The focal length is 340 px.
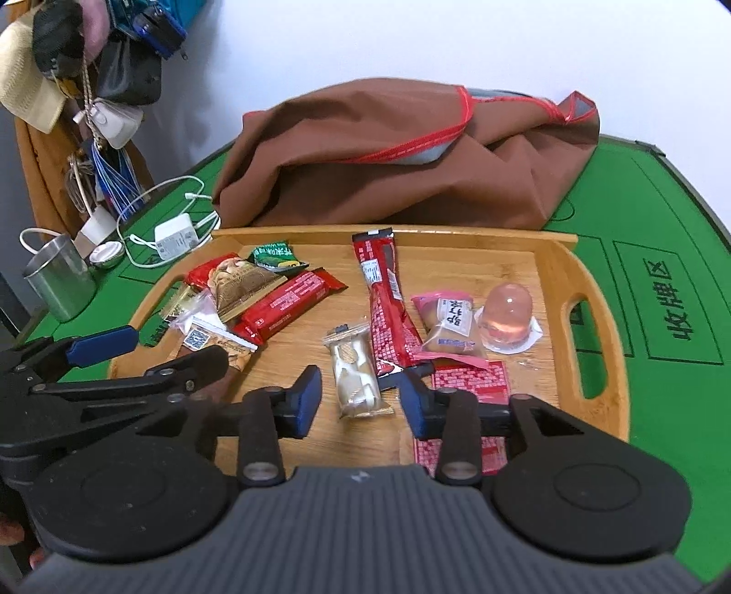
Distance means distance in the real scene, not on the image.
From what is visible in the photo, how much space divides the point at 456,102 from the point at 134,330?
0.366 m

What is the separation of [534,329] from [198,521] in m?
0.233

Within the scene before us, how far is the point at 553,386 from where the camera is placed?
0.609 ft

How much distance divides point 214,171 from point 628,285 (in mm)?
696

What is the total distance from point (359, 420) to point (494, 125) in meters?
0.324

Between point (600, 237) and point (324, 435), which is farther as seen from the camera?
point (600, 237)

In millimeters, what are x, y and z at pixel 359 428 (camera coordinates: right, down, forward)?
(0, 81, 190)

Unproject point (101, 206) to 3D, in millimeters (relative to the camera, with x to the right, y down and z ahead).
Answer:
(-697, -228, 702)

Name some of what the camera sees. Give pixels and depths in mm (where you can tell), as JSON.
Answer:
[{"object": "biscuit pack", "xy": [355, 376], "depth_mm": 200}, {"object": "tray", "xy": [555, 256], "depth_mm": 250}, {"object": "table", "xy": [676, 301]}]

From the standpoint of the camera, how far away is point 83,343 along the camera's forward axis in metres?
0.145

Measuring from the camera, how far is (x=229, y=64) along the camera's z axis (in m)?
0.698

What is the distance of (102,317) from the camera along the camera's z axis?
0.327 metres

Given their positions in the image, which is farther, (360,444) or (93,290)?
(93,290)

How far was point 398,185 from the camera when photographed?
11.40 inches

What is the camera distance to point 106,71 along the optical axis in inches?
17.12

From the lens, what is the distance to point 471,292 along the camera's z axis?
0.258 metres

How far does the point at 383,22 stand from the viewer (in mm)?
544
